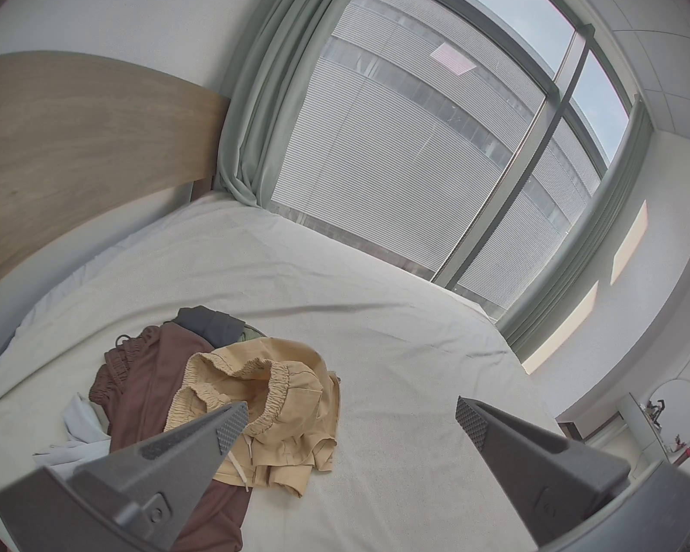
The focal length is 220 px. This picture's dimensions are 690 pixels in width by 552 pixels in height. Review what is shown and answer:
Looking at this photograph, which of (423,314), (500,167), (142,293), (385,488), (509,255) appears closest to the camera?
(385,488)

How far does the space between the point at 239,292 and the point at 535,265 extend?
2.064 meters

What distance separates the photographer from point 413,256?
1.535 m

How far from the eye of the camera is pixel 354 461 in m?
0.340

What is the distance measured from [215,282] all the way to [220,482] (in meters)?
0.476

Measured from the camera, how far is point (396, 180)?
1277mm

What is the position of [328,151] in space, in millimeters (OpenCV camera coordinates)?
(-94, -693, 1168)

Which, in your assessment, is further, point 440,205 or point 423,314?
point 440,205

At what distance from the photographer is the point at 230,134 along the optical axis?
34.27 inches

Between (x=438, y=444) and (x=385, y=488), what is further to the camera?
(x=438, y=444)

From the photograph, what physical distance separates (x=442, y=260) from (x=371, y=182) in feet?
2.510

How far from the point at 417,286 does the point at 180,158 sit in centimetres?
130.0

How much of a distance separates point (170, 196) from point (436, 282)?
1710 millimetres

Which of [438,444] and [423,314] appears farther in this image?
[423,314]

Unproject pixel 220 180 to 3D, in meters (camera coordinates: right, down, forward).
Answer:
(-0.642, -0.502, 1.038)

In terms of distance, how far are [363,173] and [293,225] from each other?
0.506 meters

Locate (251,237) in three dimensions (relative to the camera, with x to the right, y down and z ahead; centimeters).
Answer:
(-36.7, -15.2, 84.1)

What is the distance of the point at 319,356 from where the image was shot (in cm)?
41.5

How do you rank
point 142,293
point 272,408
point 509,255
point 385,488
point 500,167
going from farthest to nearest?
point 509,255 → point 500,167 → point 142,293 → point 385,488 → point 272,408

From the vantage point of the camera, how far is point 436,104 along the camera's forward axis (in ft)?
3.477

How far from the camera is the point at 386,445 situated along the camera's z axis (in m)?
0.391

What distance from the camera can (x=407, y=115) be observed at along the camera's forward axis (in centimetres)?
109.2

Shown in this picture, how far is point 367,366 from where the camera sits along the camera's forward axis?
564 mm
